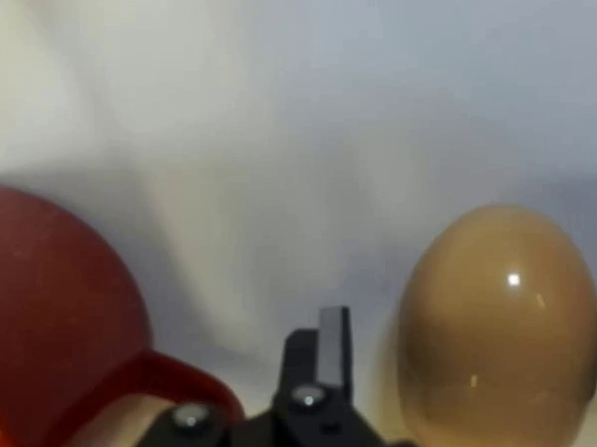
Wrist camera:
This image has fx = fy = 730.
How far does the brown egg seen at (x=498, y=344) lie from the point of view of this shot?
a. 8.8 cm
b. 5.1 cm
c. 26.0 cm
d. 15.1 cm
d
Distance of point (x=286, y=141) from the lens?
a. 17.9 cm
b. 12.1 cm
a
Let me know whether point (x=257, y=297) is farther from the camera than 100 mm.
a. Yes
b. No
a
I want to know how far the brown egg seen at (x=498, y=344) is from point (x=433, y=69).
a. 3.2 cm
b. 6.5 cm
b
